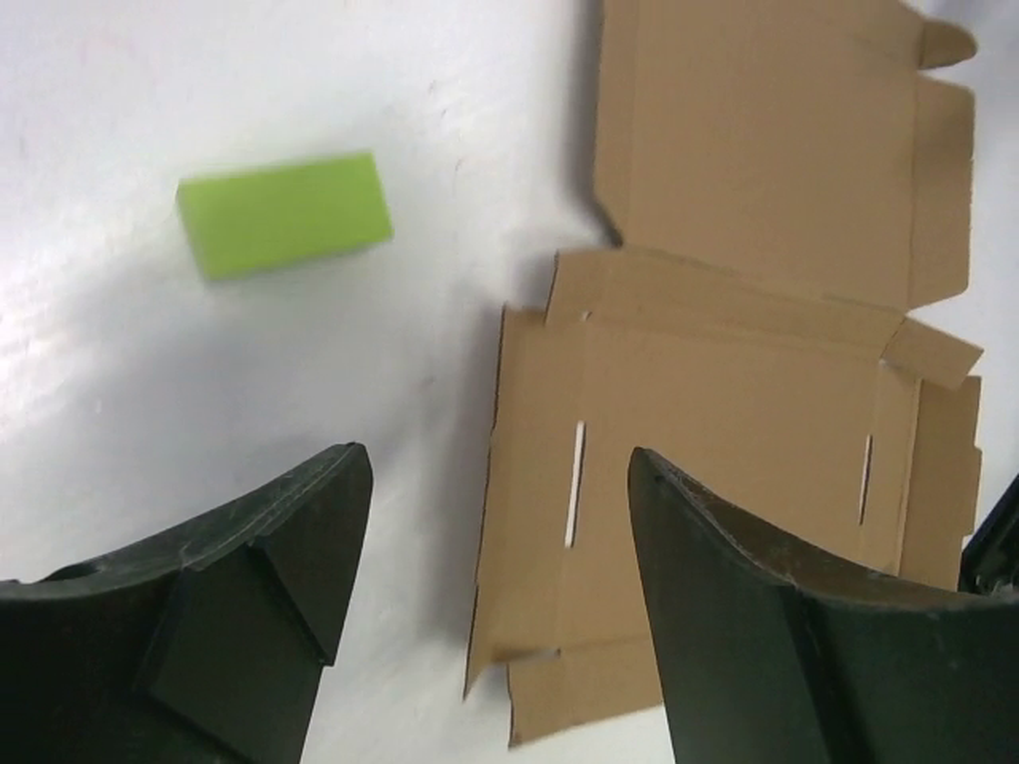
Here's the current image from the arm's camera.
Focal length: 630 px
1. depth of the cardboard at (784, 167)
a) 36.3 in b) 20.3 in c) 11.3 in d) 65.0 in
c
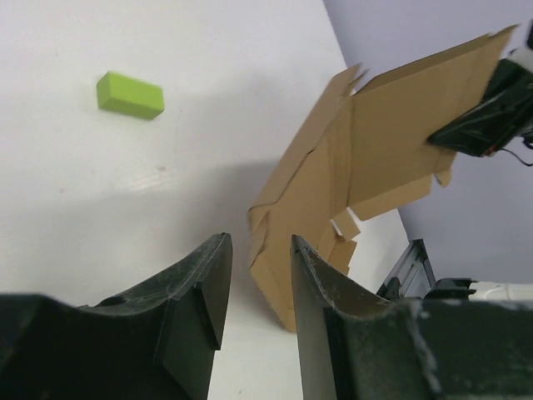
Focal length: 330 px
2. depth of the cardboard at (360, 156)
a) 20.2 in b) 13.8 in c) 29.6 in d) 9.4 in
b
